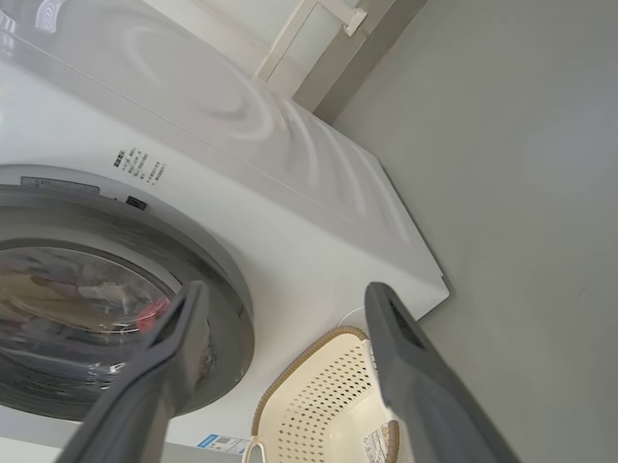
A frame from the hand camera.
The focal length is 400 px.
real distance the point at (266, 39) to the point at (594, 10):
811 millimeters
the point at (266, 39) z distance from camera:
1153 millimeters
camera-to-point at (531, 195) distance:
574 millimeters
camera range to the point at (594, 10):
605 millimeters
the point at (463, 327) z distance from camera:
579 millimeters
